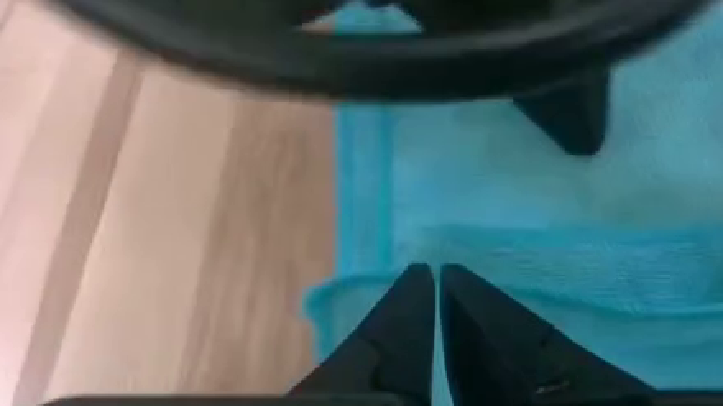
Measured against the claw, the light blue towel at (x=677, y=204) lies right.
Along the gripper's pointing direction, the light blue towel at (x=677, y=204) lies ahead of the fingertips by 2.0 inches.
